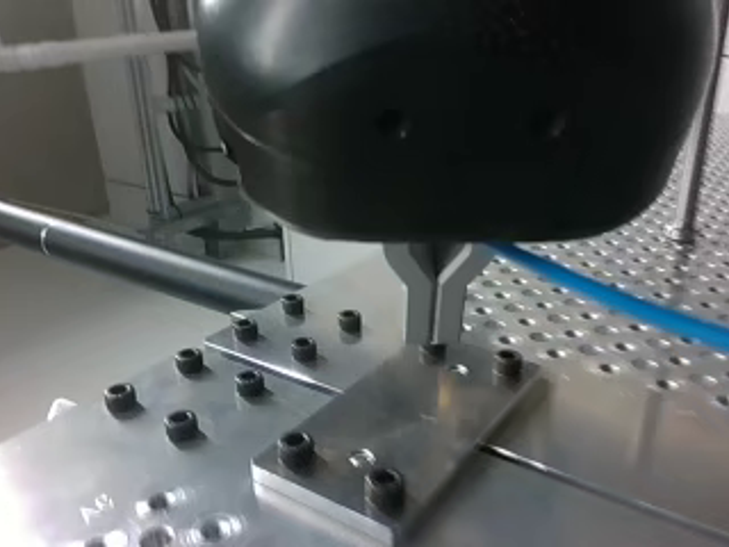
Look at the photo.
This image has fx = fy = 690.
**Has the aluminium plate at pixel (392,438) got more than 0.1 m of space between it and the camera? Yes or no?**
yes

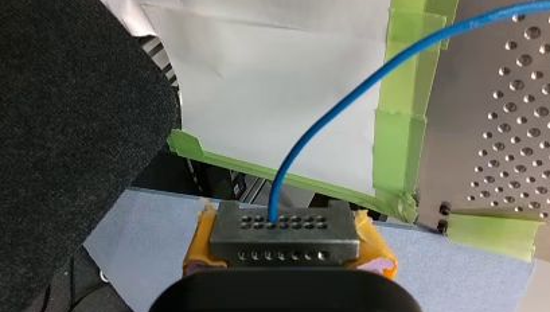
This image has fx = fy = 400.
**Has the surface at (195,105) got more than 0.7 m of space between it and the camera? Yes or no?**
no

